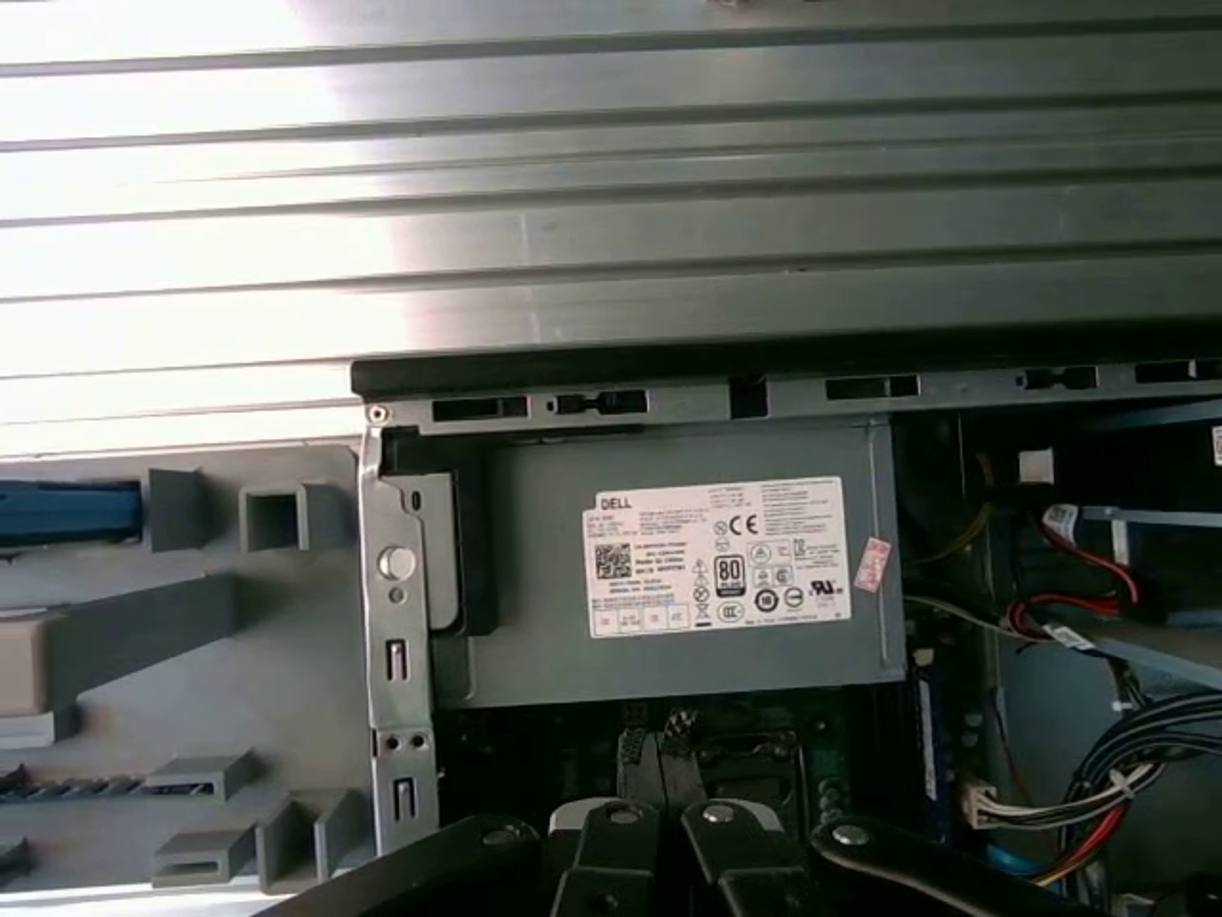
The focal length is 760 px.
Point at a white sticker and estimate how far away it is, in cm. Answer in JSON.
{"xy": [718, 554], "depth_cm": 22.2}
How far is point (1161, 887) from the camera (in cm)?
37.4
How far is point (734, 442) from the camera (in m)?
0.223
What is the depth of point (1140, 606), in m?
0.293
